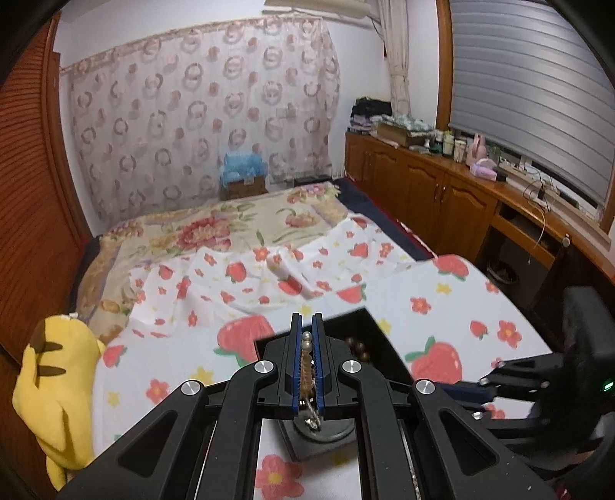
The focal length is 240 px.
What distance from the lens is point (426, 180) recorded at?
4.406 ft

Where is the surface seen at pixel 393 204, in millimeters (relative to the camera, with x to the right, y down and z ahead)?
(674, -450, 1725)

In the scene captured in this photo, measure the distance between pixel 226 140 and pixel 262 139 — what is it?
300 millimetres

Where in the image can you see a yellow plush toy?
(57, 384)

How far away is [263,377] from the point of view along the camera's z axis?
7.5 cm

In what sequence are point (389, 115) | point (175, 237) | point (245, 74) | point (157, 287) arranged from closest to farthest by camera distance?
point (157, 287) → point (175, 237) → point (245, 74) → point (389, 115)

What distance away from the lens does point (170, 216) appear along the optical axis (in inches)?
44.53

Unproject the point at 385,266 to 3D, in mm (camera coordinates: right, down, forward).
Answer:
(274, 18, 798)

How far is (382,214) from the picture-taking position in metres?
1.12

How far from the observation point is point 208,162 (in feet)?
5.60

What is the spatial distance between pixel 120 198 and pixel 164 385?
2019 mm

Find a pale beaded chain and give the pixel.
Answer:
[306,369]

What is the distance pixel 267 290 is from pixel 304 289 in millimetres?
110

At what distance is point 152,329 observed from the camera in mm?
541

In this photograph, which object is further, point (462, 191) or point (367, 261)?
point (462, 191)

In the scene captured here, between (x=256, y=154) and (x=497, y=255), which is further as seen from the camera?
(x=256, y=154)

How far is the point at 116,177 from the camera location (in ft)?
4.54

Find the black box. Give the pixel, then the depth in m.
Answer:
(361, 319), 0.259 m

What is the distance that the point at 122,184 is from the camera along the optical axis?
1.44 meters

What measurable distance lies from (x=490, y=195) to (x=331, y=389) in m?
1.35
